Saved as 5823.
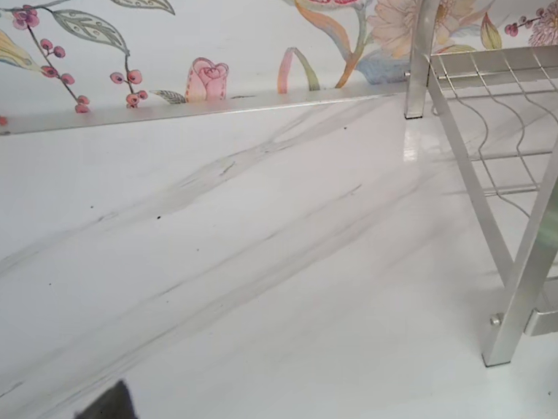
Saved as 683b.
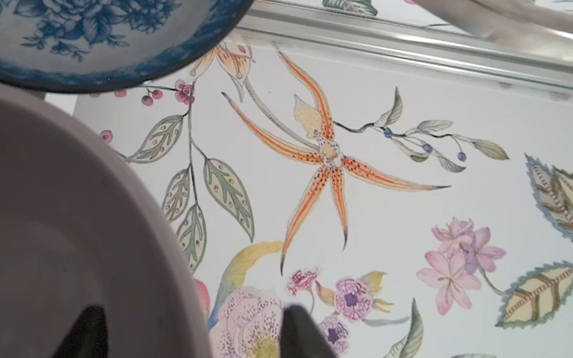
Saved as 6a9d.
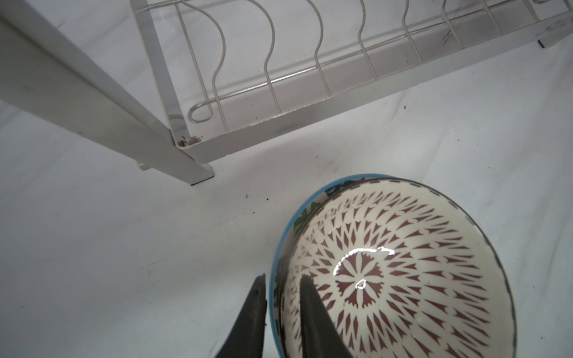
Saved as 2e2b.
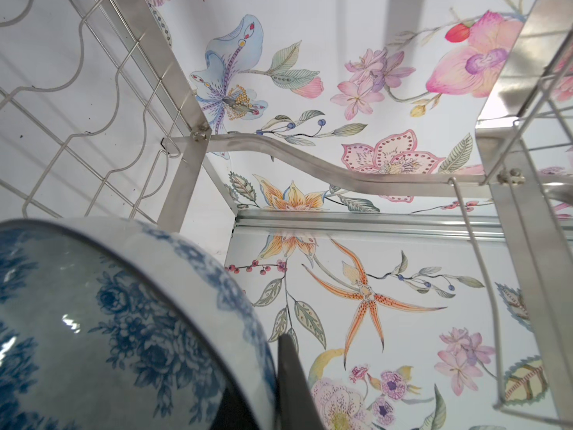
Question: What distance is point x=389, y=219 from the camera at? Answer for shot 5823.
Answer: Approximately 456 mm.

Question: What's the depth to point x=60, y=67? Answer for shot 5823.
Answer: Approximately 581 mm.

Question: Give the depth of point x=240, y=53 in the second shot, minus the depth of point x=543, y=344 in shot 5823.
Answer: 143 mm.

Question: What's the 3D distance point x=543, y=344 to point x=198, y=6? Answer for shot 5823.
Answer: Approximately 452 mm.

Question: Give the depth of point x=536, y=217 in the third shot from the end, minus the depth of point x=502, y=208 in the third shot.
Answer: 379 mm.

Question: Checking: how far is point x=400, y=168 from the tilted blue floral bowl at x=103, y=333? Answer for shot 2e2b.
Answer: Approximately 451 mm.

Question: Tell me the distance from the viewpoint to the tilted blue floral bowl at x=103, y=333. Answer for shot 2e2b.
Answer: Approximately 114 mm.

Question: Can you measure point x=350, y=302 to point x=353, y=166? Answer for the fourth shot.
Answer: Approximately 243 mm.

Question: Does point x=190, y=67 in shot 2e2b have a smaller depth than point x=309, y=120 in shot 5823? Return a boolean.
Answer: True

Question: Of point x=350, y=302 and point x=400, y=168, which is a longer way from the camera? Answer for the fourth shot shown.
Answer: Point x=350, y=302.

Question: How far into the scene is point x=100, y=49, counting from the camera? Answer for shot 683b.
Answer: Approximately 133 mm.

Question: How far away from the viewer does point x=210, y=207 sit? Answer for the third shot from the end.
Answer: Approximately 490 mm.

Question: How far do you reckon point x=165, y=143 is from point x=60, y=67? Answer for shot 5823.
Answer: Approximately 145 mm.

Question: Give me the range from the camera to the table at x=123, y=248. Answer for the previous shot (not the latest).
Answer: Approximately 157 mm.

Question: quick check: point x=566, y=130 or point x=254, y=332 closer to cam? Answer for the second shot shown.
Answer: Point x=254, y=332.

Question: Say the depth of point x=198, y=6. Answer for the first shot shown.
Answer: Approximately 532 mm.

